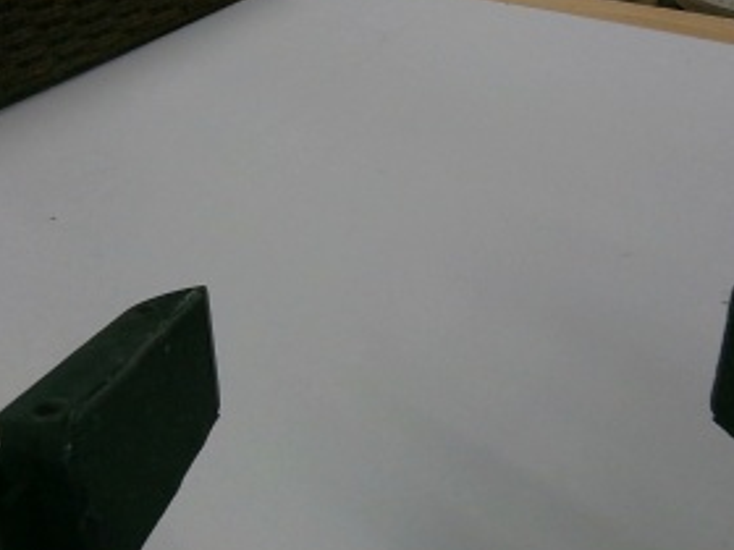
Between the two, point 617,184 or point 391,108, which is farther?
point 391,108

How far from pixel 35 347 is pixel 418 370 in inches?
6.17

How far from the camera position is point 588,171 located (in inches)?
10.71

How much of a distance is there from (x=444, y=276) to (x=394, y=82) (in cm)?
17.8

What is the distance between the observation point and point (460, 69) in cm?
36.6

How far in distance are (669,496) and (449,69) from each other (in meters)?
0.288

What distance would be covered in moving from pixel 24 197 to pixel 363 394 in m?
0.235

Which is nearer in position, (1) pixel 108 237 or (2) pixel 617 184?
(2) pixel 617 184

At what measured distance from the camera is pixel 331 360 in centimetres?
21.4

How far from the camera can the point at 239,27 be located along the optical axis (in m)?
0.463

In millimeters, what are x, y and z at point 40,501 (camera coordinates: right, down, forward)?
(-35, 25, 65)

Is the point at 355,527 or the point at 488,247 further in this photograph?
the point at 488,247

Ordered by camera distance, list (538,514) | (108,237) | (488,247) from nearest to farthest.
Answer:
(538,514) < (488,247) < (108,237)

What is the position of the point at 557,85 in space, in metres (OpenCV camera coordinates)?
(0.115, -0.115, 0.336)

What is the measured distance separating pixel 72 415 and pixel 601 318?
18.8cm

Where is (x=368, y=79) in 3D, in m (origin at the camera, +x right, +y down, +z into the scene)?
(0.002, -0.127, 0.370)

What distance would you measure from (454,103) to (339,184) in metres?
0.097

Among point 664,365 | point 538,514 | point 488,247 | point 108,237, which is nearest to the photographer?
point 538,514

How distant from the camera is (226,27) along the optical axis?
0.466 m

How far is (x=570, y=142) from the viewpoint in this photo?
29.2 cm

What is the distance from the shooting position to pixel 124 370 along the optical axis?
0.072m

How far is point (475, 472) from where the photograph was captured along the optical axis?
174mm

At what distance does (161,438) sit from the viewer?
0.265 feet
